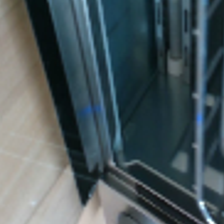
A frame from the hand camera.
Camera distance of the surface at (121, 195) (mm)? 221
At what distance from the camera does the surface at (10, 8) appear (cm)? 16.8
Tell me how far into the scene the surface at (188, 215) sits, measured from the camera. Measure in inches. 7.7
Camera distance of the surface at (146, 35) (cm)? 24.7
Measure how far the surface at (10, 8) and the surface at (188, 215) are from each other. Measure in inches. 5.6
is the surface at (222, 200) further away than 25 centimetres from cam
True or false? False.
